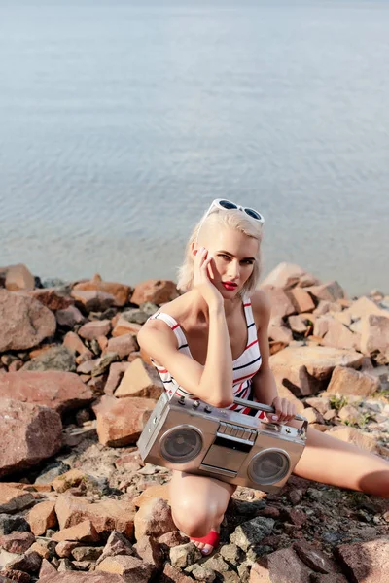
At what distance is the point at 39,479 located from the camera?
12.4 feet

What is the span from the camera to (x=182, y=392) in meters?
3.01

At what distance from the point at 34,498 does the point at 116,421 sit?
623 millimetres

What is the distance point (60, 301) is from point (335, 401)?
2.00 m

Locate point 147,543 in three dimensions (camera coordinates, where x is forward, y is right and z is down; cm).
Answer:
(292, -17, 88)

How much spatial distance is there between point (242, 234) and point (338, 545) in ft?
3.92

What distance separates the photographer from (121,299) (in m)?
5.68

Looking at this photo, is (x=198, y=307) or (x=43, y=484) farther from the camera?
(x=43, y=484)

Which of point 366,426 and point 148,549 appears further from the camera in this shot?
point 366,426

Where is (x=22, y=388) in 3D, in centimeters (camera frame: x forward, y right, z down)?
(439, -90, 51)

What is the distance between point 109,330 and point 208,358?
95.2 inches

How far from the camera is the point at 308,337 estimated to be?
202 inches

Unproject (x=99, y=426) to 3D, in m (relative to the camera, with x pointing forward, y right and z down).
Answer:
(3.99, -0.45, 0.65)

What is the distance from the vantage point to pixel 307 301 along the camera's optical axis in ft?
17.8

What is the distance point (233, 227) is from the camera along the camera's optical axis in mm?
2844

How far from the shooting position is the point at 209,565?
2.91 m

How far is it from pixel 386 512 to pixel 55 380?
190 centimetres

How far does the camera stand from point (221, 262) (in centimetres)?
288

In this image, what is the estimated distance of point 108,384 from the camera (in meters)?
4.52

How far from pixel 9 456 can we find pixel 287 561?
144cm

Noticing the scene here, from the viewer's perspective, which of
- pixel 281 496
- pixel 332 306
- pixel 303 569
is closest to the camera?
pixel 303 569

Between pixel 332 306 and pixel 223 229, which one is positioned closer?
pixel 223 229

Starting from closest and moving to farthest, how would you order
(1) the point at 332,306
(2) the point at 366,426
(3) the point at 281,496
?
1. (3) the point at 281,496
2. (2) the point at 366,426
3. (1) the point at 332,306
